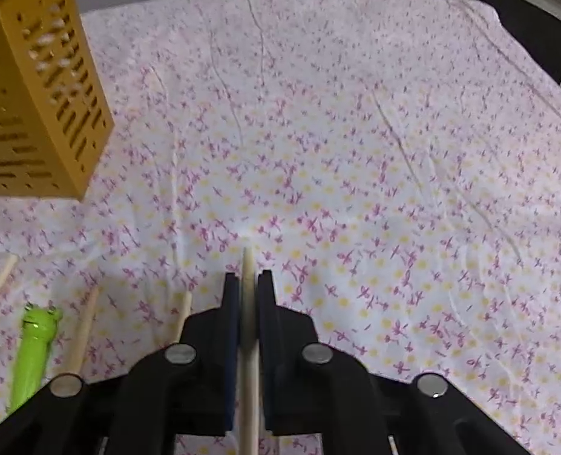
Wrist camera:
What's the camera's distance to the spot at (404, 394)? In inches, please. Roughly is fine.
Close to 3 in.
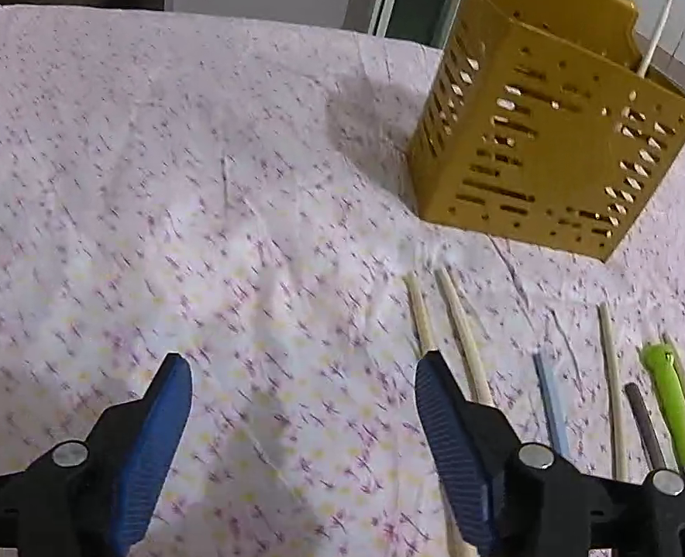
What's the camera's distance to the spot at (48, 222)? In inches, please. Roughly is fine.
Close to 8 in.
